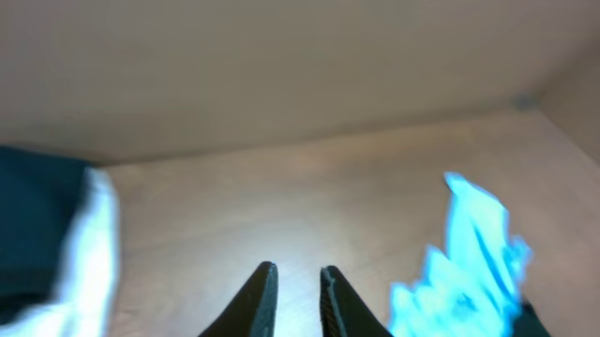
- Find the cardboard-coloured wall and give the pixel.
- [280, 65]
